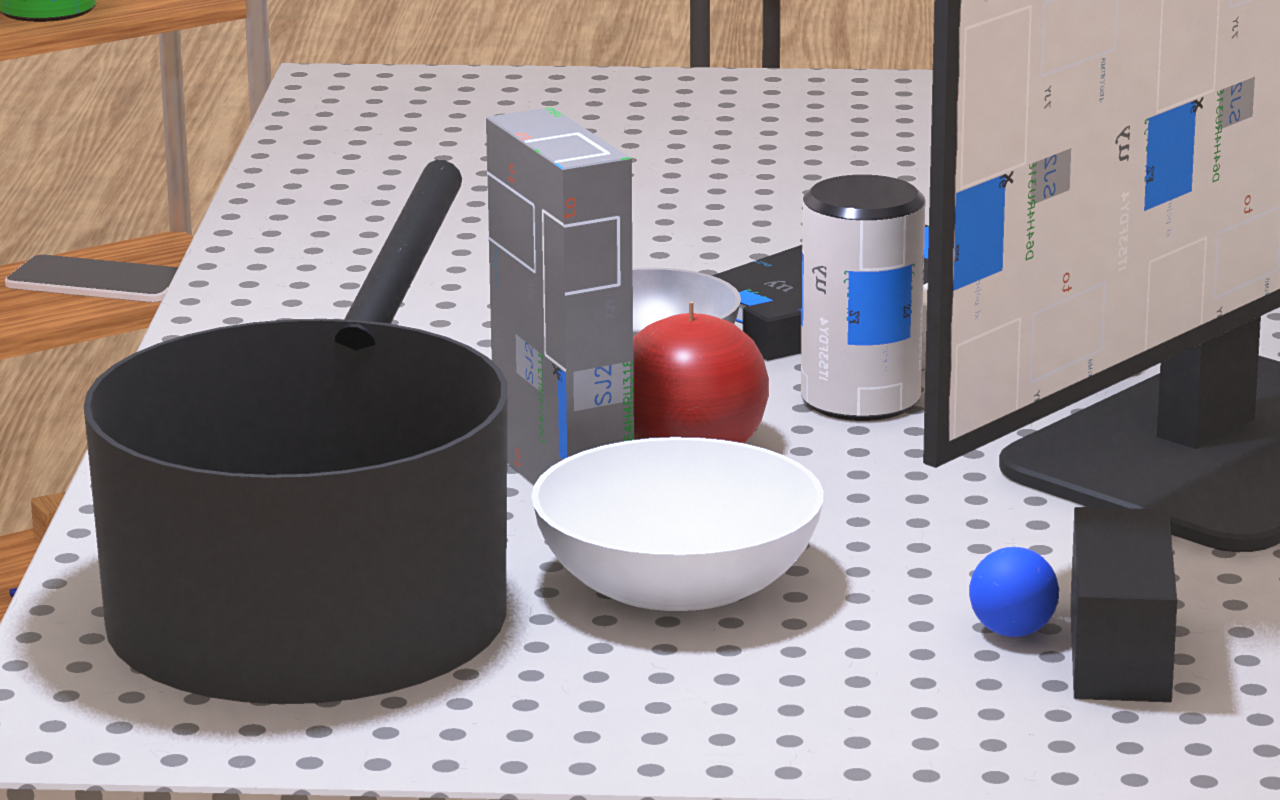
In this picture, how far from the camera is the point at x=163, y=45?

3.37m

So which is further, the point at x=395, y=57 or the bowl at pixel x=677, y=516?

the point at x=395, y=57

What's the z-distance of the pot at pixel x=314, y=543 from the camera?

1.67m

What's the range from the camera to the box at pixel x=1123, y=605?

1.68m

